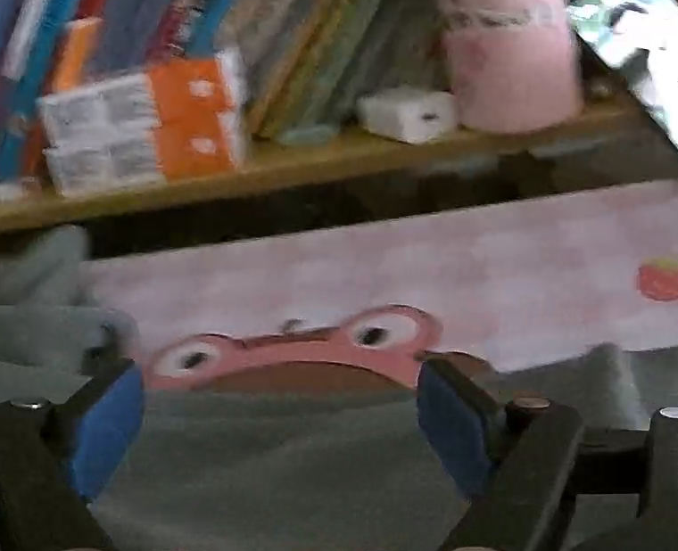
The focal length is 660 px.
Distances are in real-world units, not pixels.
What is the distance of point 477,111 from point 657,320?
0.193 m

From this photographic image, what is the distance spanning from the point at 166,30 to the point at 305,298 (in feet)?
0.821

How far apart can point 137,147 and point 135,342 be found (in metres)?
0.172

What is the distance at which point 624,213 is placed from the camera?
0.361 m

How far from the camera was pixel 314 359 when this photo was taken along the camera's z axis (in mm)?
299

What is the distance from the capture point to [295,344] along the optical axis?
31.4 centimetres

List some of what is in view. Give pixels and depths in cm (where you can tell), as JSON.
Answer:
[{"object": "bookshelf", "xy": [210, 48]}, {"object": "lit phone", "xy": [674, 75], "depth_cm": 37.6}]

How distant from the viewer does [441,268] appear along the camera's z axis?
0.352m

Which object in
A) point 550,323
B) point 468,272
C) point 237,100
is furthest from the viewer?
point 237,100

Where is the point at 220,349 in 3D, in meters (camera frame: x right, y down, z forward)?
(-0.057, 0.037, 0.322)

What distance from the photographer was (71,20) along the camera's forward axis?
18.47 inches

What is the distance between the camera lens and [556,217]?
37.5 cm

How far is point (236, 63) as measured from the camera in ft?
1.490

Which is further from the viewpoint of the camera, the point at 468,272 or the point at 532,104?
the point at 532,104

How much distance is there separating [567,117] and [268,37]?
0.223 meters

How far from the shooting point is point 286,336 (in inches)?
12.69

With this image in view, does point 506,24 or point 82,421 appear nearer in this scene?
point 82,421

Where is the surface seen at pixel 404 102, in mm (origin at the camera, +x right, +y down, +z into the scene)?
(44, -112, 421)
